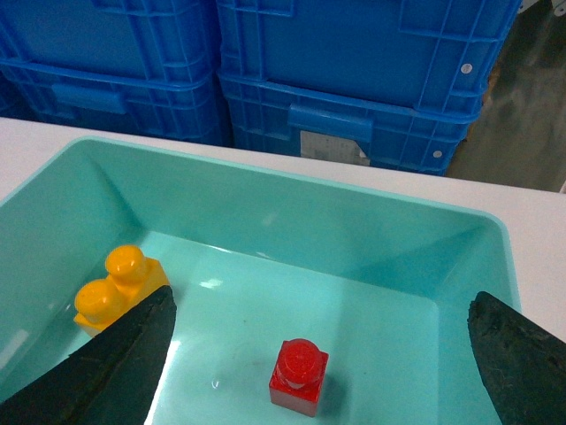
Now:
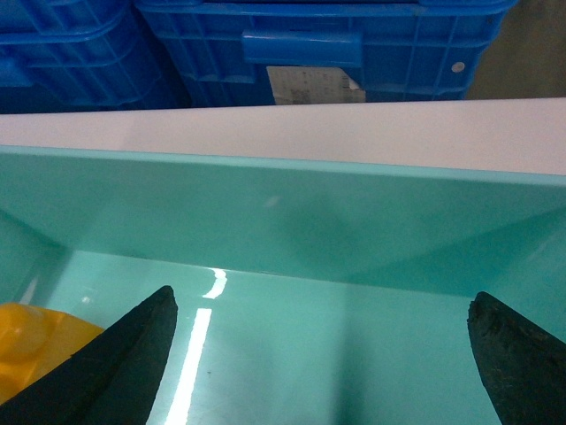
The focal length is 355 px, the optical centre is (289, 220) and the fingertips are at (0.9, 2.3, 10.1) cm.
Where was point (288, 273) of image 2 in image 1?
[303, 265]
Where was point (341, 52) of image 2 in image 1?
[357, 130]
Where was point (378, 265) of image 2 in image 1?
[367, 264]
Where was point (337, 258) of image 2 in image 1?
[338, 255]
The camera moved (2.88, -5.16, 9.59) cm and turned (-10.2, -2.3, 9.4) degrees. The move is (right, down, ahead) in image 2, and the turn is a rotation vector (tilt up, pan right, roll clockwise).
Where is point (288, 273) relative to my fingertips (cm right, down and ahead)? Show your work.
In image 1: (303, 265)
Lens distortion: small
Corrected for the turn = (303, 265) rotated by (10.2, 2.3, -9.4) degrees = (319, 198)
Parallax in y = 198 - 273 = -75 px
Pixels from centre = 198 - 220 = -22 px
Depth = (focal length × move down - pixels from centre × move ahead) / parallax = (355 × (-5.16) - (-22) × 9.59) / (-75) = (-1831.8 - (-210.98)) / (-75) = -1620.82 / (-75) = 21.6 cm
Right of the camera = (x - centre x) × depth / focal length = (288 - 289) × 21.6 / 355 = -0.1 cm
Down from the camera = (y - centre y) × depth / focal length = (273 - 220) × 21.6 / 355 = 3.2 cm
From the fingertips = (right, down, depth) - fingertips = (-0.1, 3.2, 21.6) - (0.9, 2.3, 10.1) = (-1.0, 0.9, 11.5) cm
Would the fingertips close on that exact spot? no
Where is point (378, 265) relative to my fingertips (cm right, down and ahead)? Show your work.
In image 1: (367, 264)
Lens distortion: small
Corrected for the turn = (367, 264) rotated by (10.2, 2.3, -9.4) degrees = (383, 186)
Parallax in y = 186 - 265 = -79 px
Pixels from centre = 186 - 220 = -34 px
Depth = (focal length × move down - pixels from centre × move ahead) / parallax = (355 × (-5.16) - (-34) × 9.59) / (-79) = (-1831.8 - (-326.06)) / (-79) = -1505.74 / (-79) = 19.1 cm
Right of the camera = (x - centre x) × depth / focal length = (378 - 289) × 19.1 / 355 = 4.8 cm
Down from the camera = (y - centre y) × depth / focal length = (265 - 220) × 19.1 / 355 = 2.4 cm
From the fingertips = (right, down, depth) - fingertips = (4.8, 2.4, 19.1) - (0.9, 2.3, 10.1) = (3.9, 0.1, 9.0) cm
Would the fingertips close on that exact spot? no
